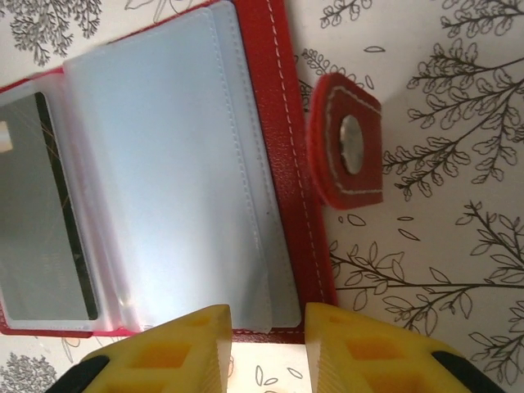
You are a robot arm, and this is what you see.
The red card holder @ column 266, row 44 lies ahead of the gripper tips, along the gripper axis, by 2.9cm.
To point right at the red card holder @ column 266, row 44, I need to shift 0.0cm left and 7.2cm up.
